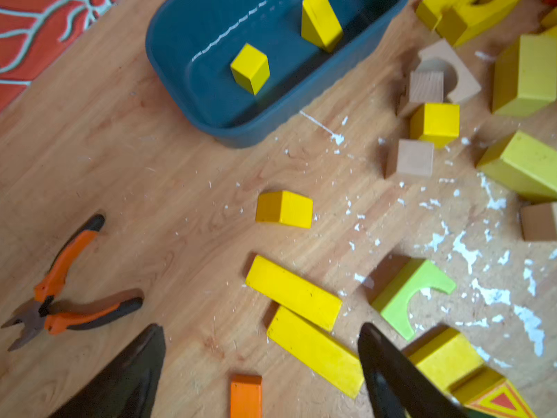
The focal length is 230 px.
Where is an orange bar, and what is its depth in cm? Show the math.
Position in the image: (247, 385)
Opposite edges: (230, 396), (261, 396)
Size in the image = 261 - 230 = 31 px
Real size ~ 2.9 cm
Distance from the camera = focal length * real size / size in the image = 230 * 2.9 / 31 = 21.5 cm
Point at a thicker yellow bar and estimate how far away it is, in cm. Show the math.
Position in the image: (312, 302)
Opposite edges: (250, 268), (337, 316)
Size in the image = sqrt((337 - 250)**2 + (316 - 268)**2) = 99 px
Real size ~ 9.0 cm
Distance from the camera = focal length * real size / size in the image = 230 * 9.0 / 99 = 20.9 cm
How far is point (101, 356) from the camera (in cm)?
25.5
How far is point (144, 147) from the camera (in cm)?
28.9
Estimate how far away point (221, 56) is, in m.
0.29
